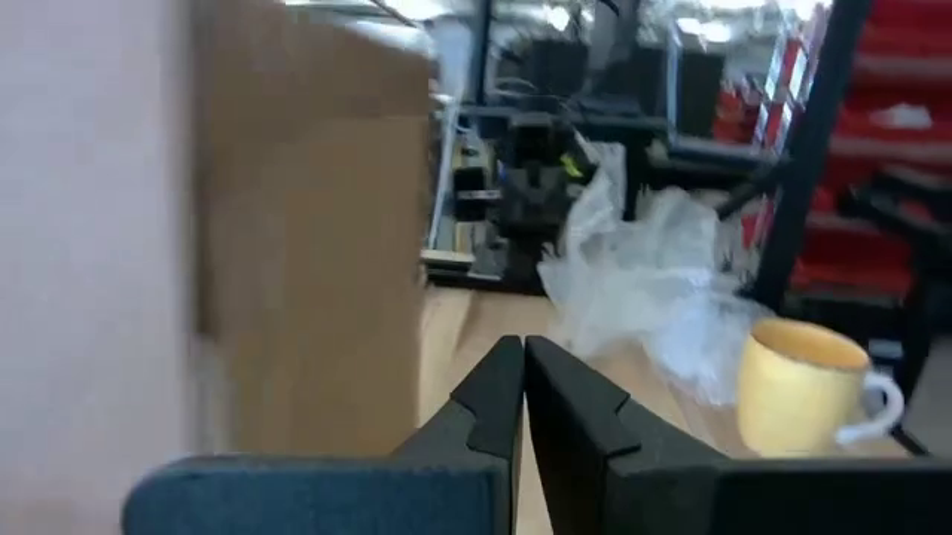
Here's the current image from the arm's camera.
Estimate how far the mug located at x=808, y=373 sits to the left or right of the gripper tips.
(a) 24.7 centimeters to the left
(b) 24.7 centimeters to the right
(b)

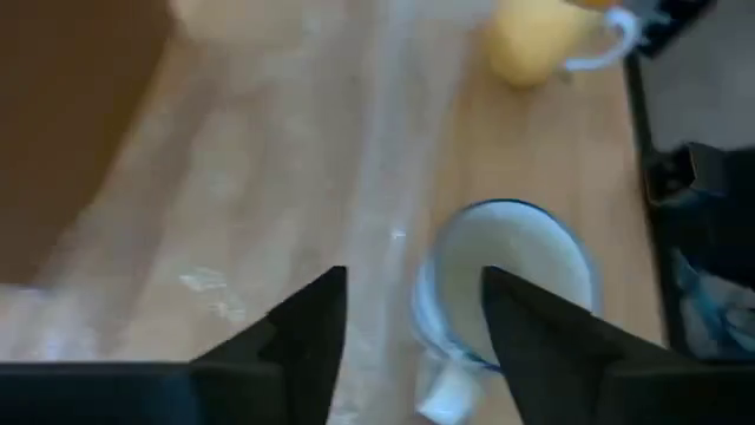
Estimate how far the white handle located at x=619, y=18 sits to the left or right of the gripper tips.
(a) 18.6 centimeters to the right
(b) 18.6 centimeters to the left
(a)

